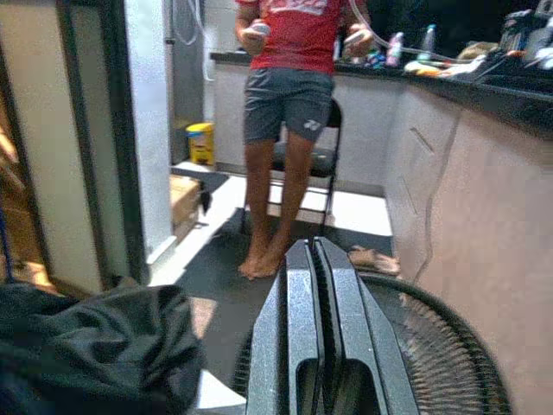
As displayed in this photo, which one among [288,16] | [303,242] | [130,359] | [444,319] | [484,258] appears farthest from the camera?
[288,16]

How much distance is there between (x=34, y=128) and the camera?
99.7 cm

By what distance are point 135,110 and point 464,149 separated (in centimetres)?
97.4

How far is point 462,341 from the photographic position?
0.414 meters

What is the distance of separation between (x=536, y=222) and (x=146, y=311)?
59.4 cm

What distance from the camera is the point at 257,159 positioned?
137.0 cm

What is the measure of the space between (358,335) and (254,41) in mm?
1239

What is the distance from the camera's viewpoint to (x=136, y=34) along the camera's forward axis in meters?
1.031

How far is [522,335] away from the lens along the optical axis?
0.539 metres

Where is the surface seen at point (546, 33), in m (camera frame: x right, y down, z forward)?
(0.998, -0.631, 1.285)

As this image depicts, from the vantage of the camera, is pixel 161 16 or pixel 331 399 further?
pixel 161 16

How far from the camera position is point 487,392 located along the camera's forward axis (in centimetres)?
39.2

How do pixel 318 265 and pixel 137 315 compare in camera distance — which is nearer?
pixel 318 265

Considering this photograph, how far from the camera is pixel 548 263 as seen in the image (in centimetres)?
51.0

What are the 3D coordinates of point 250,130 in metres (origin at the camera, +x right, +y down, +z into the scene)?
(-0.099, -0.287, 1.348)

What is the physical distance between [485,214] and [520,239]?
0.530 ft

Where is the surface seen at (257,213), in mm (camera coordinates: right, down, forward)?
(-74, 40, 1449)

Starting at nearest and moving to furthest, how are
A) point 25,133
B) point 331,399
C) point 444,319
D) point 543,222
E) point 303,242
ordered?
point 331,399 → point 303,242 → point 444,319 → point 543,222 → point 25,133

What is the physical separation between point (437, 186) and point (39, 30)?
121.5 cm

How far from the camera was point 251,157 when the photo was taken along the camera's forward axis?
54.04 inches

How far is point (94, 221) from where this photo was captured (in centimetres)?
102.3

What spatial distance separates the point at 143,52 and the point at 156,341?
3.210ft

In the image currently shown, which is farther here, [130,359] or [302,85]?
[302,85]
